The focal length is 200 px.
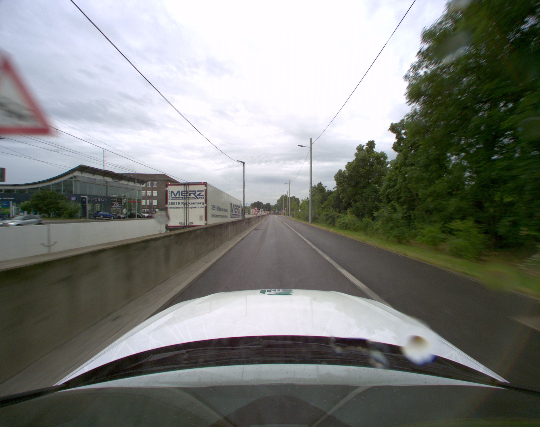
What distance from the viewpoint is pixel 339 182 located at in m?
24.9

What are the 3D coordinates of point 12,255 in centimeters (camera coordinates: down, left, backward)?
(192, 1167, -903)

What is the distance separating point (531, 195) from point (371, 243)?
504 centimetres

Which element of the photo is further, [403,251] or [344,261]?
[403,251]

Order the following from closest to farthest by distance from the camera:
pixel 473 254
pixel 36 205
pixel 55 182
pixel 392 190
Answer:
pixel 473 254 → pixel 392 190 → pixel 36 205 → pixel 55 182

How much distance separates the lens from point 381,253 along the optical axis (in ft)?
22.4

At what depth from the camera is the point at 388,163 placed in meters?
22.9

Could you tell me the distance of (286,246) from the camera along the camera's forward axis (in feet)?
29.1

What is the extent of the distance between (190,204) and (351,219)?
1210cm

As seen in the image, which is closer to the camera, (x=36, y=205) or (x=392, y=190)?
(x=392, y=190)

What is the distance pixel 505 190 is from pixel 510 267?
9.10 ft

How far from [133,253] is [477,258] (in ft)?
34.1

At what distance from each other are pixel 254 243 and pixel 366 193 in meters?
14.0

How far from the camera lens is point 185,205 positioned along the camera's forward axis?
11901 millimetres

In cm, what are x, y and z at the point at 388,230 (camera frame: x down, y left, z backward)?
(94, -609, -1069)

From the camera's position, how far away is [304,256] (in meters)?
6.85

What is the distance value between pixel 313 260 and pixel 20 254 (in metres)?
13.3

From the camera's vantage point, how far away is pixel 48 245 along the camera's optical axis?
34.3ft

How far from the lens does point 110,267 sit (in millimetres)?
2807

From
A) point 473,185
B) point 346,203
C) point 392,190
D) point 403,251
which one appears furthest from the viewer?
point 346,203

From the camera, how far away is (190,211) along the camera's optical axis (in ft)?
39.2

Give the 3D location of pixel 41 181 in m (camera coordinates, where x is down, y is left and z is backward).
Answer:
(-6.57, 50.18, -43.61)

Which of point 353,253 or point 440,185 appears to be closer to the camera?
point 353,253
